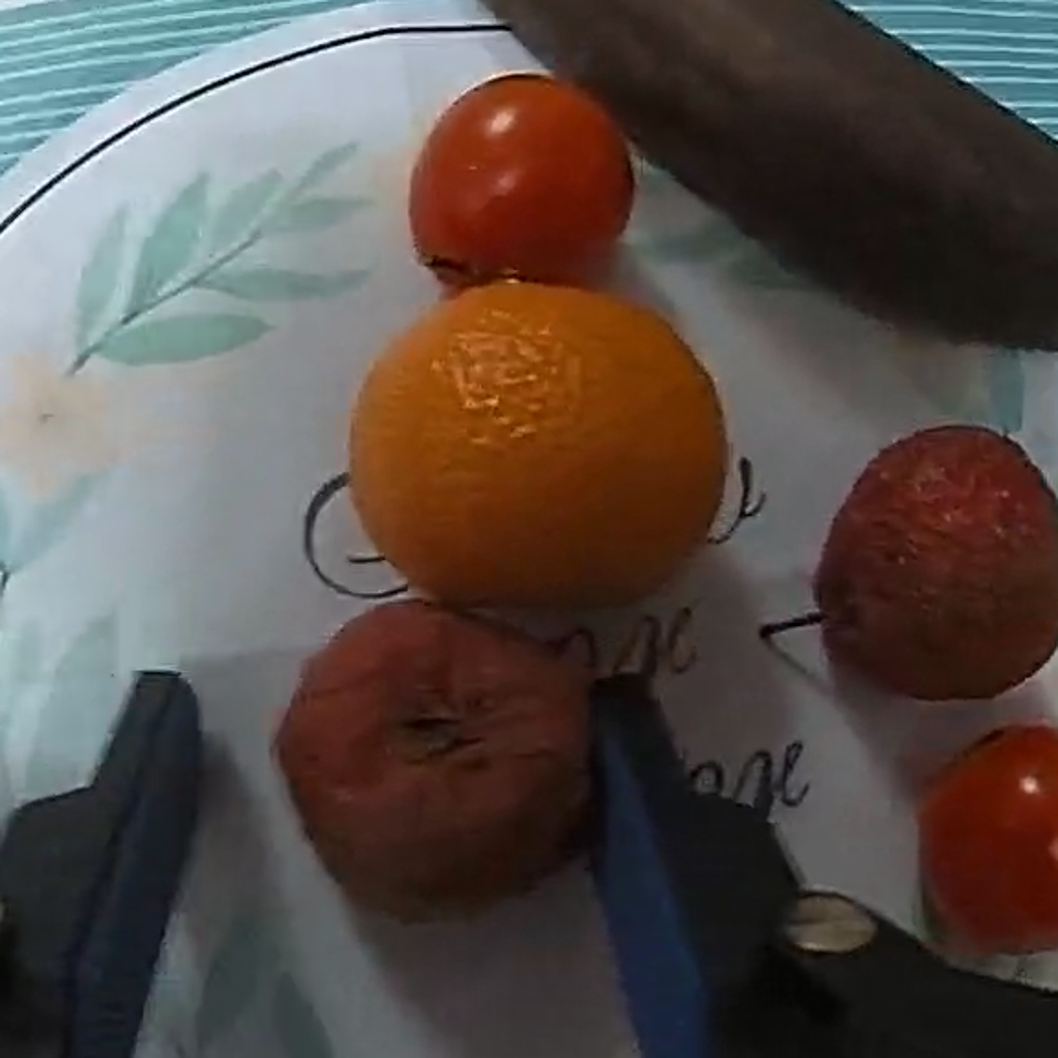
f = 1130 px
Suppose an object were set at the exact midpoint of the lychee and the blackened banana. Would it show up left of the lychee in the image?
Yes
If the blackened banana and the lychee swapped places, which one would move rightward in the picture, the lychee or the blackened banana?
The blackened banana
